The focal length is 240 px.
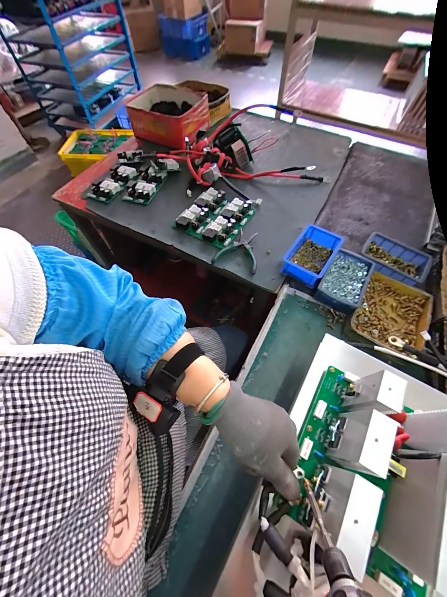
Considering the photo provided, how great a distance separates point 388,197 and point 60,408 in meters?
0.956

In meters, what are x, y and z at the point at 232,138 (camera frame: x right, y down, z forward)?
(0.031, -0.567, 0.836)

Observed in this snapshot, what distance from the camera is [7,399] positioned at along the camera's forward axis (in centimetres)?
13.6

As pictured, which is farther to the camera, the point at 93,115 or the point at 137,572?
the point at 93,115

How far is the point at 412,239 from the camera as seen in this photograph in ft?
2.215

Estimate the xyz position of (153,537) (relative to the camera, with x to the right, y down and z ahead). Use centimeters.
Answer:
(-8.4, 28.6, 28.2)

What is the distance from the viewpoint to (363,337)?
0.480m

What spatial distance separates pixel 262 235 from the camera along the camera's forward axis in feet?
2.195

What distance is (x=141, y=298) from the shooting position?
277 millimetres

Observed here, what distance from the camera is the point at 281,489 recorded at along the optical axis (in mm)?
260

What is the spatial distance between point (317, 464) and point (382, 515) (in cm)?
8.0

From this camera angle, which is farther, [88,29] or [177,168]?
[88,29]

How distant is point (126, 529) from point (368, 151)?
119.0 cm

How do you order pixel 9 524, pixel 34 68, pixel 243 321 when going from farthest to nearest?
1. pixel 34 68
2. pixel 243 321
3. pixel 9 524

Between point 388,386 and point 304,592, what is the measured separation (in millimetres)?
206

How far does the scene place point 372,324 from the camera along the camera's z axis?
1.689 ft

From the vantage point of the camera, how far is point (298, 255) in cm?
61.6

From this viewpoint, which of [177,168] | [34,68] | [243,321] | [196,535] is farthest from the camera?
[34,68]

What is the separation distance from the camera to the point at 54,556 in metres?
0.143

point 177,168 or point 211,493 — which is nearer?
point 211,493

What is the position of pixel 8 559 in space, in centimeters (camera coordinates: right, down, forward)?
(-11.1, 13.5, 12.2)

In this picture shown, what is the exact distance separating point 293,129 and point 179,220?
2.306 ft

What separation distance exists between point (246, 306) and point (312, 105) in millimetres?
1893
